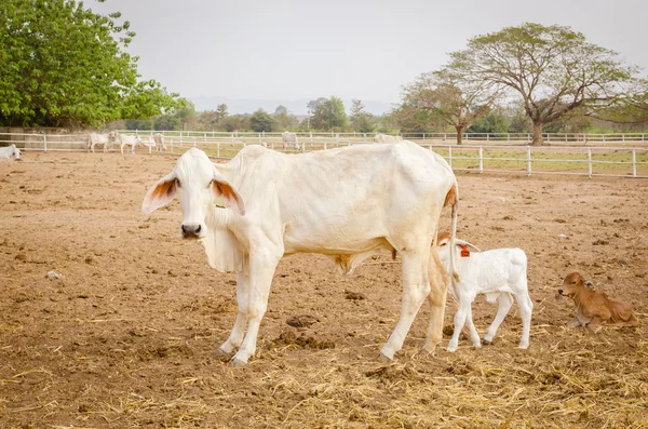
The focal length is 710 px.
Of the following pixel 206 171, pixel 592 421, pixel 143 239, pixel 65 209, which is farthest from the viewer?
pixel 65 209

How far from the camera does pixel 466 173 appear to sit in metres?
24.5

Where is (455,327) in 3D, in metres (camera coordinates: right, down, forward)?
(1.18, 1.02, 6.43)

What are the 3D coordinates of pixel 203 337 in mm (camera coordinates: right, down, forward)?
(-1148, 1174, 6801)

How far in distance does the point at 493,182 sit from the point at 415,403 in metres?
16.7

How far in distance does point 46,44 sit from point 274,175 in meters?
32.1

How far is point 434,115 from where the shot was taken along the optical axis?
47.4 m

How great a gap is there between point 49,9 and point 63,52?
2.43 meters

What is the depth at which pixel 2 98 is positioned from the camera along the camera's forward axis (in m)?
32.8

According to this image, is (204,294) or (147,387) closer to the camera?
(147,387)

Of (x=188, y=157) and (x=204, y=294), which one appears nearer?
(x=188, y=157)

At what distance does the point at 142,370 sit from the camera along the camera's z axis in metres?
5.72

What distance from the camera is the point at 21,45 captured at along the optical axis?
3359 centimetres

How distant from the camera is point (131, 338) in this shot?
6.71 metres

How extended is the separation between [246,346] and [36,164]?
21.0 m

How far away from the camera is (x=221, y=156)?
119 ft

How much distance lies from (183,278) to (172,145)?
30.2 meters

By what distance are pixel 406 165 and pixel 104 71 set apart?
110 ft

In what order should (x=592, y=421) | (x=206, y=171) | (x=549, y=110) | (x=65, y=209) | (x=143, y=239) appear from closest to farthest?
(x=592, y=421) → (x=206, y=171) → (x=143, y=239) → (x=65, y=209) → (x=549, y=110)

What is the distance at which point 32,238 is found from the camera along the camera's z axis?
11039 millimetres

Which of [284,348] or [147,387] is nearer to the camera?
[147,387]

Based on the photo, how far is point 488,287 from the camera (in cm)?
670

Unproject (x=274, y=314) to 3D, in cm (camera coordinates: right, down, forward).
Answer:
(-52, 106, 753)
